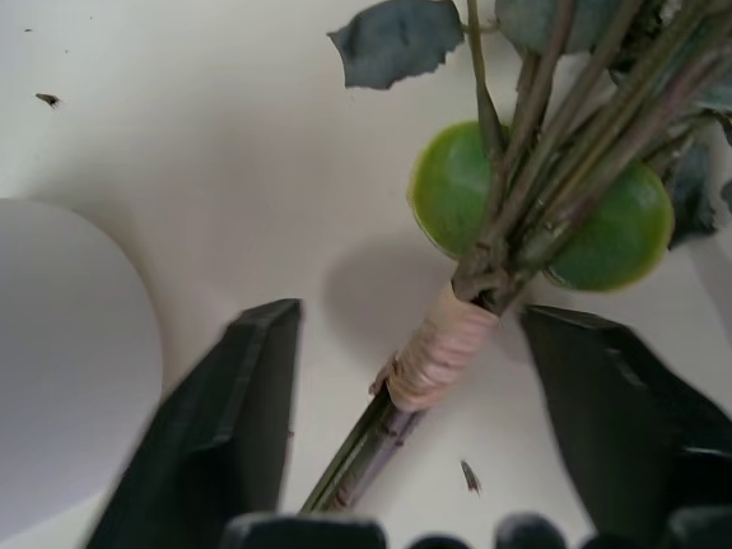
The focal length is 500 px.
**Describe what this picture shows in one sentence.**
A gripper's dark fingers are on either side of a bundle of plant stems wrapped together with a pale band, with two round green objects beneath the stems and a white rounded object at the left.

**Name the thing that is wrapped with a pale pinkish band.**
A bundle of plant stems

**Are the camera and the spot at pixel (414,180) separated by more than 50 mm? Answer yes or no.**
Yes.

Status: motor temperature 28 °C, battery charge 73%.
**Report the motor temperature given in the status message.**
The motor temperature is 28 °C.

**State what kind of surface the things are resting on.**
A plain, whitish surface

**between the spot at pixel (325,260) and the bound stem @ (436,353) which is further from camera**
spot at pixel (325,260)

